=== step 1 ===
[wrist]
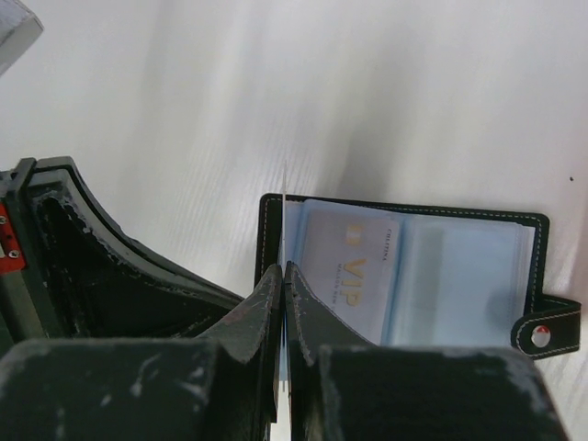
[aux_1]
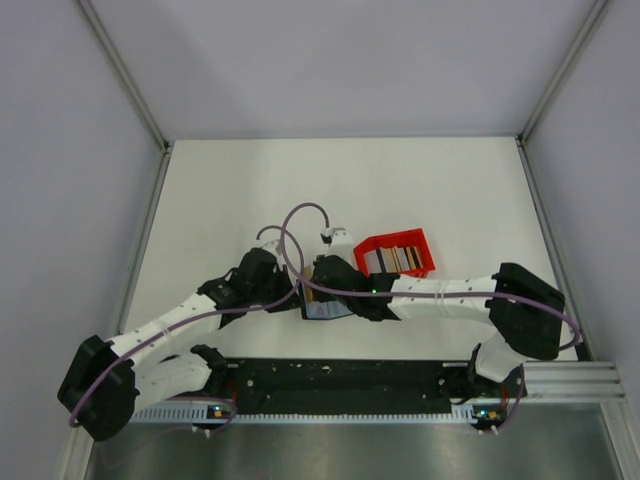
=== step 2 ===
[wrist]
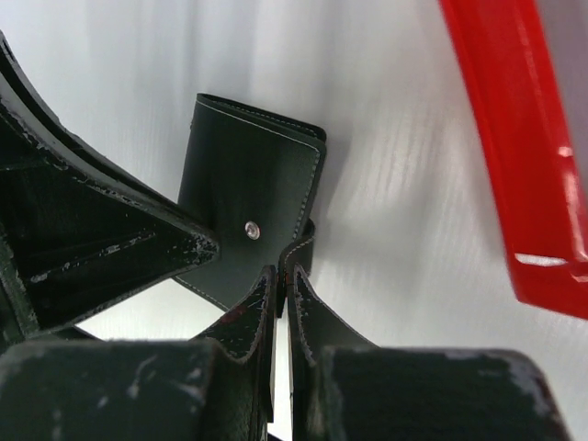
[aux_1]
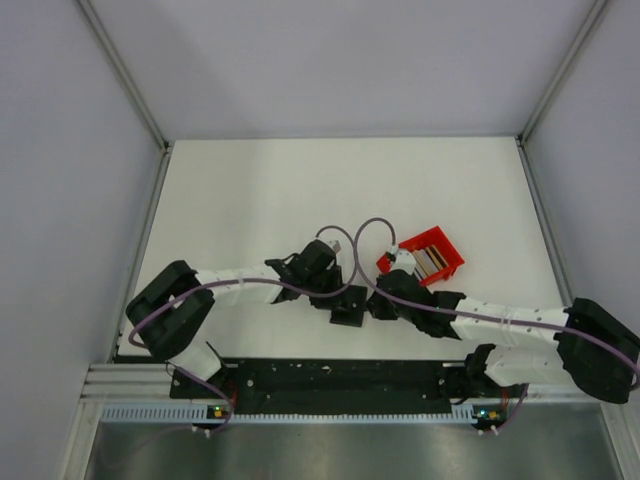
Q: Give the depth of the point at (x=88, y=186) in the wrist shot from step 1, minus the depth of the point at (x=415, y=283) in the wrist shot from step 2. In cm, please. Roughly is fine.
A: 17 cm.
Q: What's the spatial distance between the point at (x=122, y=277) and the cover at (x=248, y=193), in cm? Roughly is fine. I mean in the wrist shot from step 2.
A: 7 cm.
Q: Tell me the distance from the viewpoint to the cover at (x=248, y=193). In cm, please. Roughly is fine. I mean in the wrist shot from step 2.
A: 17 cm.
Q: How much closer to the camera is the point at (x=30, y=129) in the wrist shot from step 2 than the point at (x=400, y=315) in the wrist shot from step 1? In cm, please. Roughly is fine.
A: 10 cm.
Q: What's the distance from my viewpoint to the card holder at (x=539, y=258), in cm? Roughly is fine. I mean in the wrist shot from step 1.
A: 18 cm.
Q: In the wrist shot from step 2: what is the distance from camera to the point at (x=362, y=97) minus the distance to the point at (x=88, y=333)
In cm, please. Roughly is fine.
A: -12 cm.
